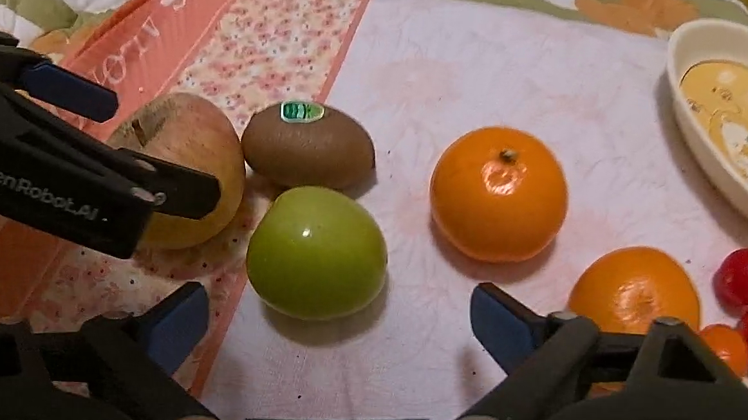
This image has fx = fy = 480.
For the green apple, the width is five centimetres.
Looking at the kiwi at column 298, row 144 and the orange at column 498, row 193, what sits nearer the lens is the orange.
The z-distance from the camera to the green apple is seventeen centimetres.
